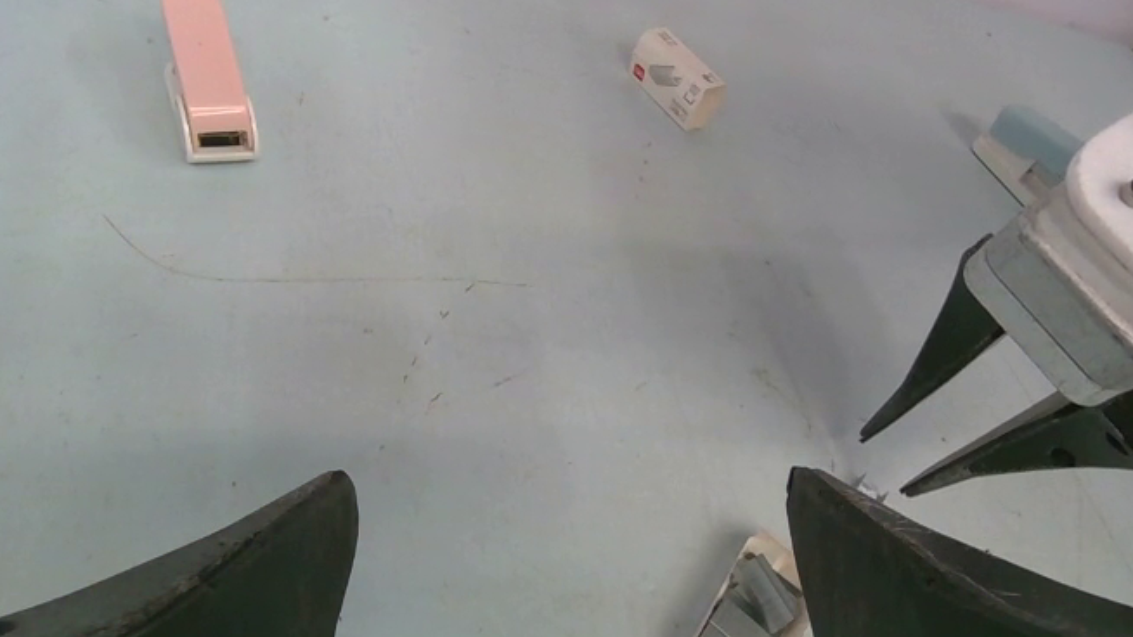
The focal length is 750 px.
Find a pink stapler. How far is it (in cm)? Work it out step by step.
Pixel: (205, 82)
Opposite edges: (166, 82), (236, 64)
Size in the image = √((236 - 166)² + (82 - 64)²) = 72 px
Physical size ≈ 2.9 cm
Depth = focal length · physical size / size in the image = 750 · 2.9 / 72 = 30.2 cm
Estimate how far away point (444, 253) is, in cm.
32.2
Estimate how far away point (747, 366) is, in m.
0.344
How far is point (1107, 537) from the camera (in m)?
0.360
